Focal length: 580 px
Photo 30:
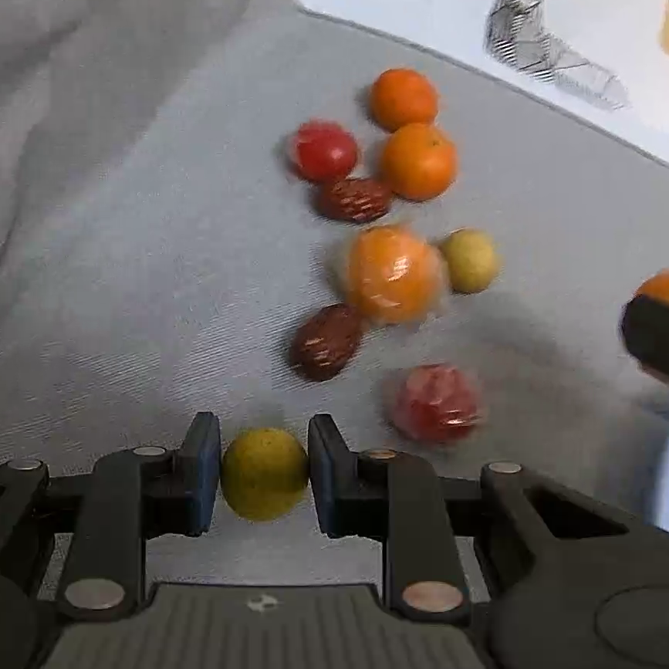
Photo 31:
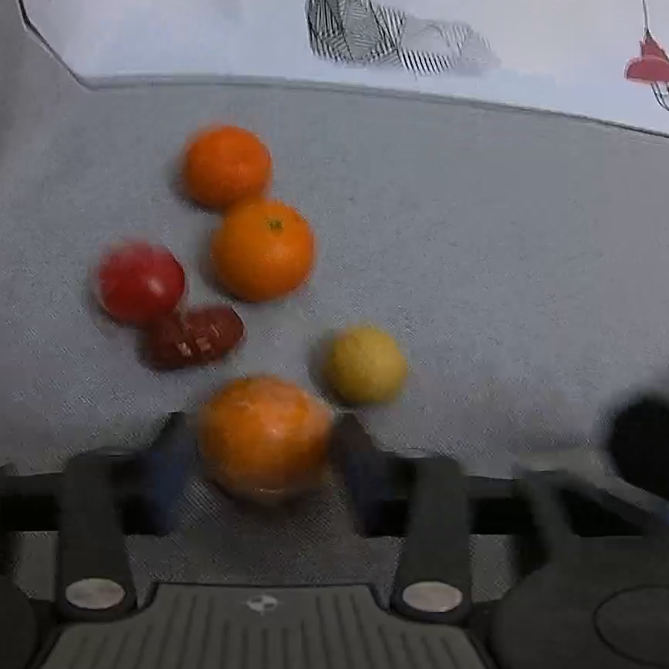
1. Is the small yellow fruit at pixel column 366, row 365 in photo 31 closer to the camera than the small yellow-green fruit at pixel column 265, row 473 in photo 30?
No
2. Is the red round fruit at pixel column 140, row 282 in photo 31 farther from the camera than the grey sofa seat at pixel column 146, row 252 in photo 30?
No
